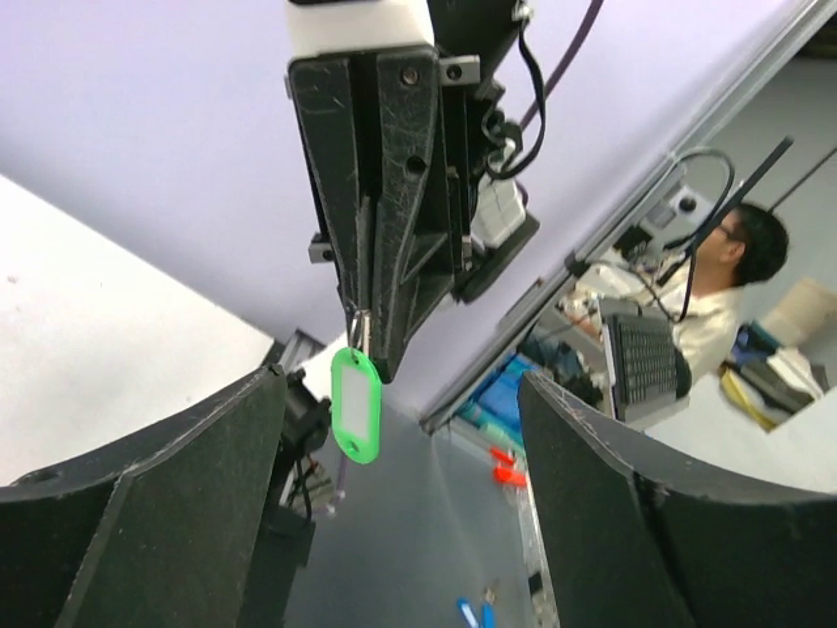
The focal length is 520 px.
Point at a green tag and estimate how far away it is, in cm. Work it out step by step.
Pixel: (356, 382)
Opposite edges: (332, 406), (381, 406)
Size in the image = 381 - 332 = 49 px
True size ≈ 1.7 cm
Distance = focal length · true size / size in the image = 520 · 1.7 / 49 = 18.0 cm
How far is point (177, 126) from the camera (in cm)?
76.1
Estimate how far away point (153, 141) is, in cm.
77.3
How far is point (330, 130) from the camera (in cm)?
19.4
